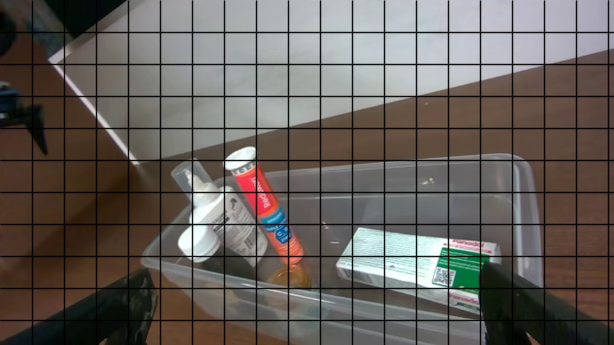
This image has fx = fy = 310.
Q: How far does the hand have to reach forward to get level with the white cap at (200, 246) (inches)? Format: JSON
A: {"answer_in": 5.4}
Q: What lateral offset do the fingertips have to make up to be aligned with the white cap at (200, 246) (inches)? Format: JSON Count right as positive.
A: {"right_in": -3.5}
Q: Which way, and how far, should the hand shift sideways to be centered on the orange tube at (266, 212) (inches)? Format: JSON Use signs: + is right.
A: {"right_in": -1.6}
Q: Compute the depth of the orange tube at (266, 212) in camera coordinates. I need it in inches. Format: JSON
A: {"answer_in": 12.5}
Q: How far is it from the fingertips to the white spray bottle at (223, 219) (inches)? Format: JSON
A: {"answer_in": 10.2}
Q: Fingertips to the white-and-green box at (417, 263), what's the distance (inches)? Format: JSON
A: {"answer_in": 7.1}
